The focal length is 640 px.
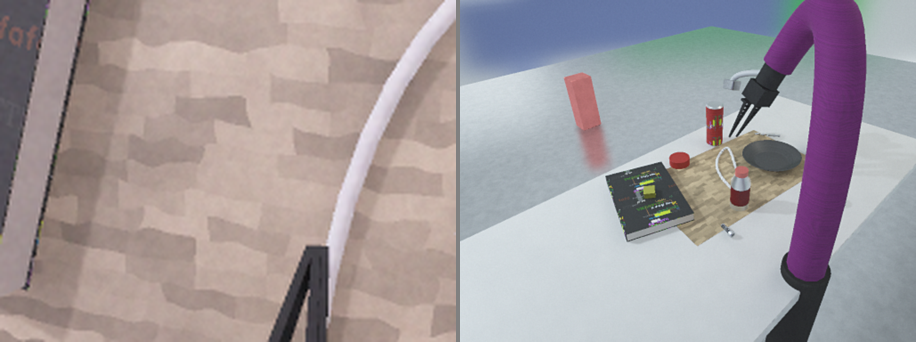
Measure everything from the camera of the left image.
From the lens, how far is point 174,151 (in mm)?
270

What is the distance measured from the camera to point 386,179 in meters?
0.23

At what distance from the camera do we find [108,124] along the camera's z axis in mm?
284

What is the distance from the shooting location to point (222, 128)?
0.844 feet
